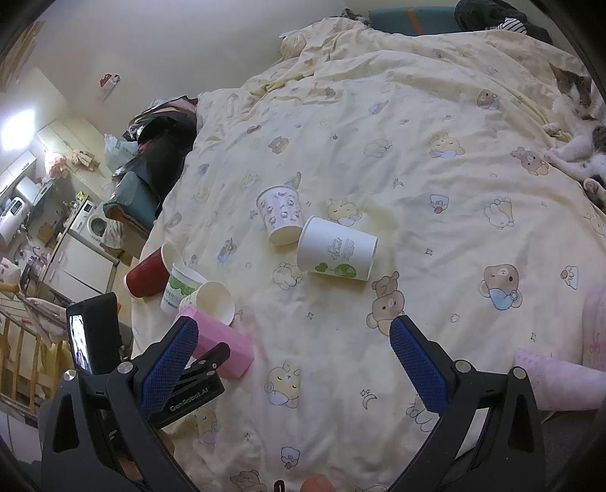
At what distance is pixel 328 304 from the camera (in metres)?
0.273

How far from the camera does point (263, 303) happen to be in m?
0.320

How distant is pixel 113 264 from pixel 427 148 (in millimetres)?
3091

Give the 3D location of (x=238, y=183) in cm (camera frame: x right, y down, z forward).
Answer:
(-12.9, -16.2, 52.4)

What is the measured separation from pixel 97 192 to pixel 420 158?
134.14 inches

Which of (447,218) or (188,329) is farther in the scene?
(447,218)

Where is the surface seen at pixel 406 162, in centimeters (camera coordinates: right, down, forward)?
(17.3, -13.7, 30.9)

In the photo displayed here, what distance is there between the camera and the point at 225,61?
3.696 ft

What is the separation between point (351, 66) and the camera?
599 mm

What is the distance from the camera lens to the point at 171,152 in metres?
0.902

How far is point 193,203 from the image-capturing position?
22.11 inches

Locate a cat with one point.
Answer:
(575, 125)

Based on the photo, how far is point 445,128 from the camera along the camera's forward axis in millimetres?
298

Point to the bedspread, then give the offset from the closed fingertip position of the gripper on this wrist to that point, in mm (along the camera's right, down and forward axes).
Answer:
[416, 170], offset (179, -156, 164)

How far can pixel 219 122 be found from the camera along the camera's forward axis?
86.8 cm

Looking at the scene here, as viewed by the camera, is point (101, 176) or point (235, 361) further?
point (101, 176)

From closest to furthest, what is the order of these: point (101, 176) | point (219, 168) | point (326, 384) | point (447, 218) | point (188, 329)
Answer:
1. point (188, 329)
2. point (326, 384)
3. point (447, 218)
4. point (219, 168)
5. point (101, 176)

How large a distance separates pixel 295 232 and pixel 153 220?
1.881 feet

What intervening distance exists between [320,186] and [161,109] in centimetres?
126.0
